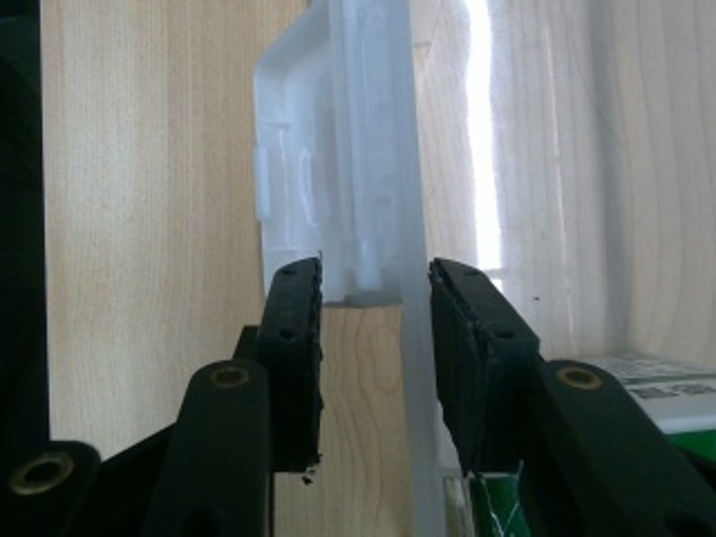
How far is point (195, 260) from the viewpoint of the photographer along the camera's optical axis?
181mm

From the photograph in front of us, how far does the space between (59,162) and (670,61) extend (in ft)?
0.758

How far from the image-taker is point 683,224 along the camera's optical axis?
176mm

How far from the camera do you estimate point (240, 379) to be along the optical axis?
2.79 inches

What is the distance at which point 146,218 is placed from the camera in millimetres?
182

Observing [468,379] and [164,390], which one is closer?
[468,379]

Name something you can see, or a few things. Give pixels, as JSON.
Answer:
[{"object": "clear box wall", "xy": [533, 168]}, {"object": "label", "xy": [688, 408]}]

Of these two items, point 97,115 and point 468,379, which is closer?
point 468,379

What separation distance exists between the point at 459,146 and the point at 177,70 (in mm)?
112

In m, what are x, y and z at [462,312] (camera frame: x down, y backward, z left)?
(0.007, -0.081, -0.017)

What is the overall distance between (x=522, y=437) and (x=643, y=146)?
14.6 centimetres

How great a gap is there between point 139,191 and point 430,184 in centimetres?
11.0

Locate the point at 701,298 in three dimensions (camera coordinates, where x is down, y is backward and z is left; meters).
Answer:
(0.011, -0.175, -0.120)

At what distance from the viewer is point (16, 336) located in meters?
0.226

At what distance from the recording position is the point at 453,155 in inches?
7.07

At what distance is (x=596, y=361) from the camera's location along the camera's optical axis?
0.169m

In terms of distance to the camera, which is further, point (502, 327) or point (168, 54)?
point (168, 54)

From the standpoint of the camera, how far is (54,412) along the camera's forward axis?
0.180 metres
